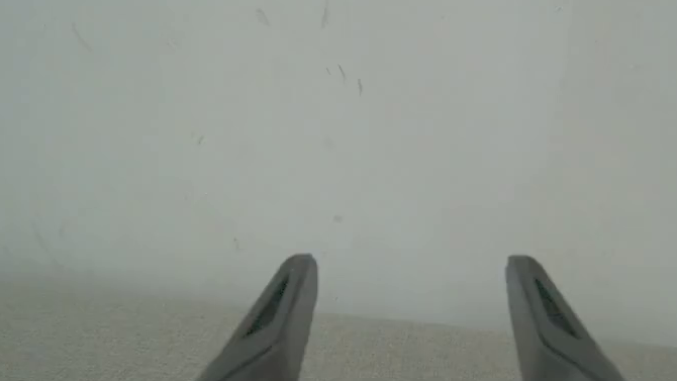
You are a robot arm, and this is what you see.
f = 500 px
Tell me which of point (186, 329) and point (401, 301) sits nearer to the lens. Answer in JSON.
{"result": "point (186, 329)"}
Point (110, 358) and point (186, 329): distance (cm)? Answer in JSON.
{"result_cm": 5.9}
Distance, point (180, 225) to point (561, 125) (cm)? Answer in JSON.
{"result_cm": 44.2}
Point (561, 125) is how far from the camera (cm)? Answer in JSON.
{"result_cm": 45.6}
